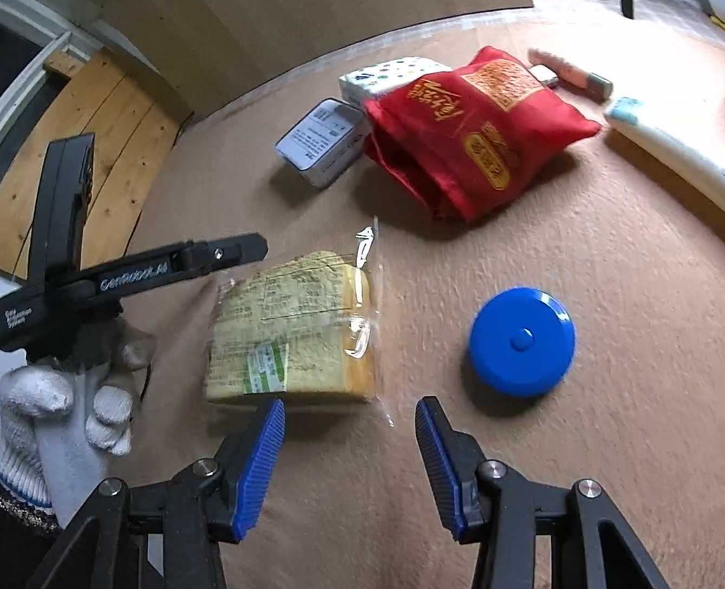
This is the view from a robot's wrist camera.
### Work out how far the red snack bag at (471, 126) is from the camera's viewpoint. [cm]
Roughly 15.4 centimeters from the viewpoint.

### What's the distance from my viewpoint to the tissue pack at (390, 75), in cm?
Approximately 20.5 centimeters.

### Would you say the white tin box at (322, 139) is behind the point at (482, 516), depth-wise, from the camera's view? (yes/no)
Yes

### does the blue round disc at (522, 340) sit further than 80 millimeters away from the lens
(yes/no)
Yes

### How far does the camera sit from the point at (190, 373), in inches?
It's roughly 10.2 inches from the lens.

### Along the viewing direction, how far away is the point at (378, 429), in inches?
Depth: 6.5 inches.

